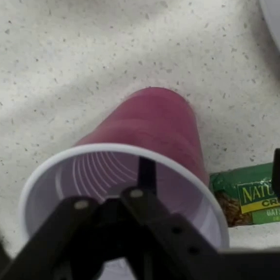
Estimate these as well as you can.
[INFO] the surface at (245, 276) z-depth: 3.4 inches
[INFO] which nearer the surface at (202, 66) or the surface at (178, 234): the surface at (178, 234)
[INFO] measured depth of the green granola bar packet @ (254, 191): 9.8 inches
